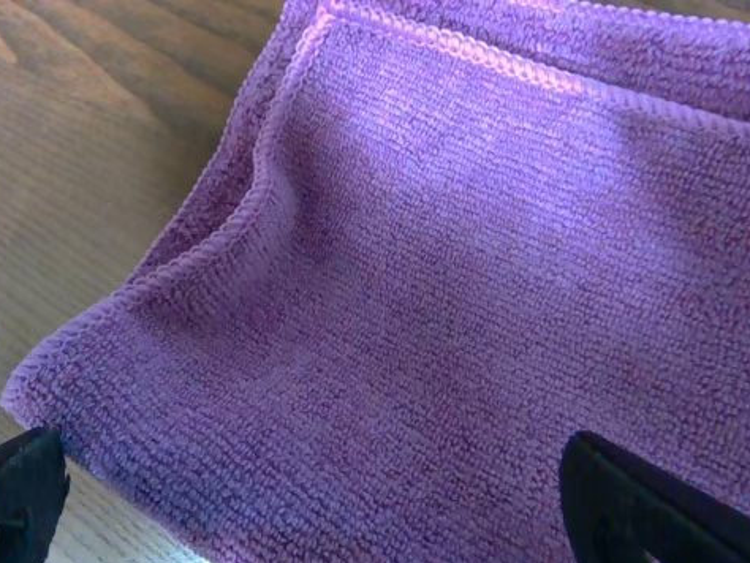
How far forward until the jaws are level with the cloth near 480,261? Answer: 5.4 centimetres
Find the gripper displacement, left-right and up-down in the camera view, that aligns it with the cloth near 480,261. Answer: right 4.6 centimetres; up 2.0 centimetres
